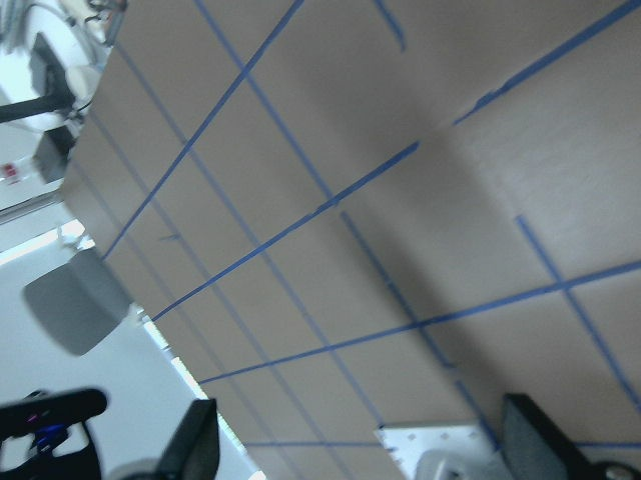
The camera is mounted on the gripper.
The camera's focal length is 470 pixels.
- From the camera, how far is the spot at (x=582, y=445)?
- The spot at (x=582, y=445) sits about 65.2 centimetres away.
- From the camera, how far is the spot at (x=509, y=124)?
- The spot at (x=509, y=124) sits about 51.2 centimetres away.
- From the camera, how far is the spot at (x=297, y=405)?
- The spot at (x=297, y=405) sits about 110.7 centimetres away.
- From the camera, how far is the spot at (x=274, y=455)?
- The spot at (x=274, y=455) sits about 132.1 centimetres away.
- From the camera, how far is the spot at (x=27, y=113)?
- The spot at (x=27, y=113) sits about 116.0 centimetres away.
